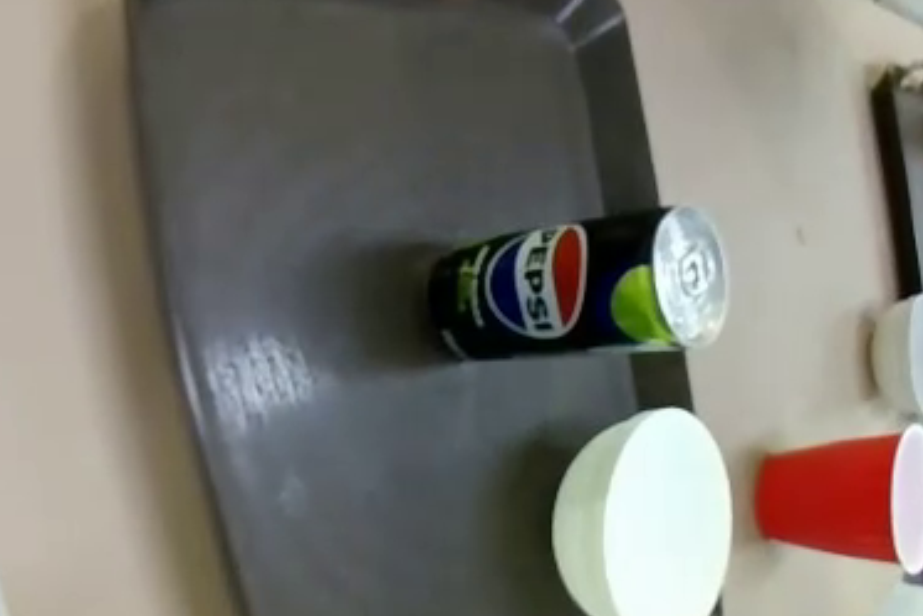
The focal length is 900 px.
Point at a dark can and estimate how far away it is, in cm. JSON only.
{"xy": [637, 280], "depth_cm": 29.7}
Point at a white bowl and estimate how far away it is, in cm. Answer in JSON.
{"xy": [644, 515], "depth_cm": 39.7}
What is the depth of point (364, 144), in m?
0.346
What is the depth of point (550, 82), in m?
0.445
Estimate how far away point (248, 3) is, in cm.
30.1
